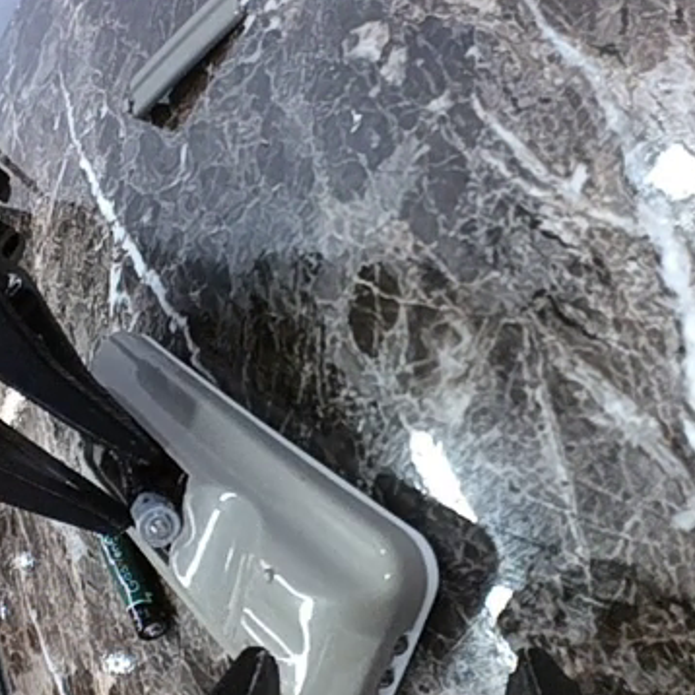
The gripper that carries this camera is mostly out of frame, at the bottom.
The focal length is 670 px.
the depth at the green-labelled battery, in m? 0.182
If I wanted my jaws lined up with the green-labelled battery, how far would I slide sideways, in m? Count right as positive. -0.079
